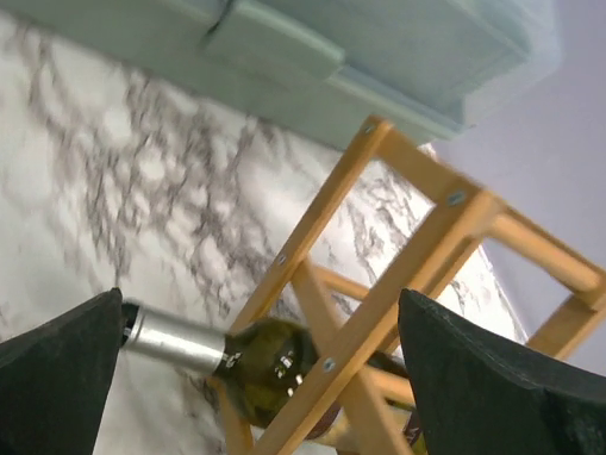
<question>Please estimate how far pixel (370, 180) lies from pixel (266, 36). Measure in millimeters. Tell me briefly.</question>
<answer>Approximately 246 mm.</answer>
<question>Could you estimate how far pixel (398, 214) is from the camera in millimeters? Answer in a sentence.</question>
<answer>Pixel (398, 214) sits about 539 mm away.</answer>
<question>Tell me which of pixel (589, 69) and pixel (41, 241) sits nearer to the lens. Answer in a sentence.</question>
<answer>Pixel (41, 241) is nearer the lens.</answer>
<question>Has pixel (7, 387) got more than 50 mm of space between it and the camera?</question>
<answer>Yes</answer>
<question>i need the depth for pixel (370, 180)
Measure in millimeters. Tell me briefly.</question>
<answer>Around 526 mm.</answer>
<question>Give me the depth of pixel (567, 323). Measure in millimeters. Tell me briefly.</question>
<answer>Approximately 273 mm.</answer>
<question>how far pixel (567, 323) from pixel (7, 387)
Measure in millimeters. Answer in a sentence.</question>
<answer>I'd say 282 mm.</answer>
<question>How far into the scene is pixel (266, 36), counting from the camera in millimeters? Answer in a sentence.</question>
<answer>It's roughly 314 mm from the lens.</answer>
